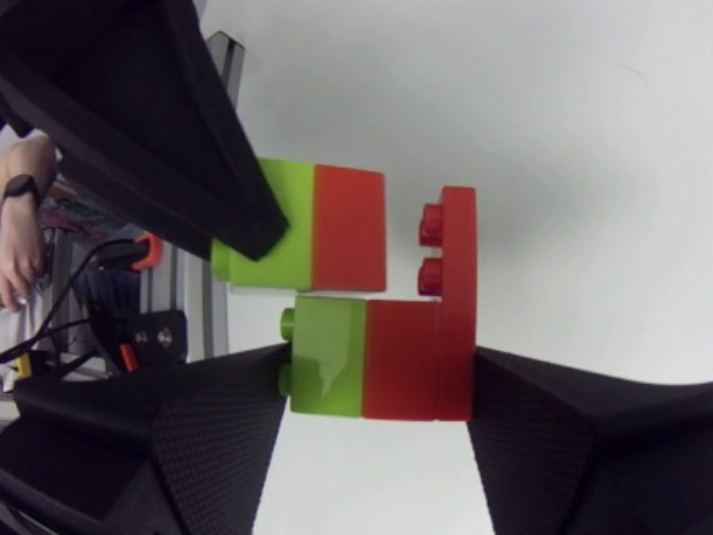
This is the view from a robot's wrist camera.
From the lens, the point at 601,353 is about 14.9 cm away.
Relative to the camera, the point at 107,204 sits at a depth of 10.3 cm.
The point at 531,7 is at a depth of 18.8 cm.
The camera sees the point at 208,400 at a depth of 6.8 cm.
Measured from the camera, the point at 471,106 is 20.2 cm away.
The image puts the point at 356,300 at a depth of 11.2 cm.
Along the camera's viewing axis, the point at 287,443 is 23.6 cm out.
